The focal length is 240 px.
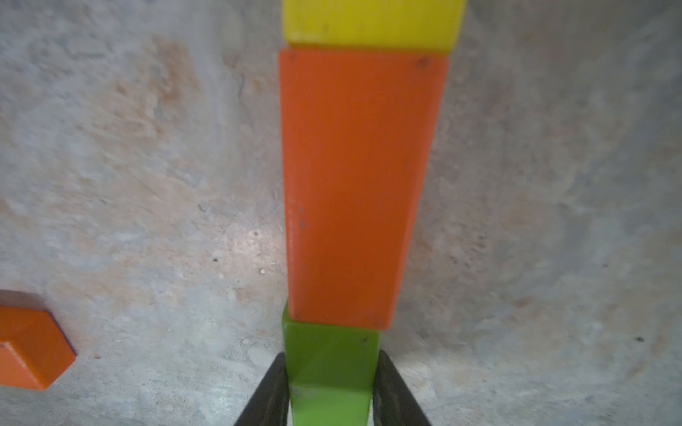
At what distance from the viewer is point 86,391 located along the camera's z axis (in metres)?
0.129

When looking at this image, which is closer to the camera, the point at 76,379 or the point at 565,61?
the point at 565,61

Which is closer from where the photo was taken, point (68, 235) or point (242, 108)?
point (242, 108)

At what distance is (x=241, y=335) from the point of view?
0.098m

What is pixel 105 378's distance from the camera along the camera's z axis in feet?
0.399

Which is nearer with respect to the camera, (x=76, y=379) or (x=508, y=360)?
(x=508, y=360)

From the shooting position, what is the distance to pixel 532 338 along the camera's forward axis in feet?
0.282

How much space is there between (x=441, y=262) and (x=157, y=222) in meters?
0.093

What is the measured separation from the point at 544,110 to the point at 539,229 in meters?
0.031

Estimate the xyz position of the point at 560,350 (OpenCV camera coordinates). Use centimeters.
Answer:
(8.4, 4.3, 8.7)

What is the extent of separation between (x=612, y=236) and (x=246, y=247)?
0.358ft

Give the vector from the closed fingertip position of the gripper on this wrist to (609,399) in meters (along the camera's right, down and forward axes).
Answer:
(0.112, 0.014, 0.000)

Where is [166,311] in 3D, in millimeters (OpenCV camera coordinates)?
(-66, 32, 96)

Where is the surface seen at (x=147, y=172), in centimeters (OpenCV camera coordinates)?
(-5.4, -1.5, 7.1)

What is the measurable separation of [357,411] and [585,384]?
0.299 ft

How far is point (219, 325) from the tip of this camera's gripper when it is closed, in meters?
0.047

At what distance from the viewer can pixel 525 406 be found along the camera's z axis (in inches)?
4.01

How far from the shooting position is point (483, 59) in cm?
5.3

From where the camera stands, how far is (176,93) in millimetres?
61

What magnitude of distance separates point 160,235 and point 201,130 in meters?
0.038

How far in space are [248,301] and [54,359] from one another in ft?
0.310

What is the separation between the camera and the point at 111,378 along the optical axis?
12.1 centimetres

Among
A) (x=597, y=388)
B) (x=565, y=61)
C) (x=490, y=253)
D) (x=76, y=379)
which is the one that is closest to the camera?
(x=565, y=61)

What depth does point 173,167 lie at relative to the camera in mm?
69

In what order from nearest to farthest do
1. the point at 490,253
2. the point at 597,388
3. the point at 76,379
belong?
the point at 490,253 → the point at 597,388 → the point at 76,379

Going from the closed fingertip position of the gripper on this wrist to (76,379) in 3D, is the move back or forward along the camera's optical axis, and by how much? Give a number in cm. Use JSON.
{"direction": "forward", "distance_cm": 2.9}

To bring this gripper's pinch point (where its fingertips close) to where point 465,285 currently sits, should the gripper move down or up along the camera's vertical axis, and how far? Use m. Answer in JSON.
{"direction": "up", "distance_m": 0.032}
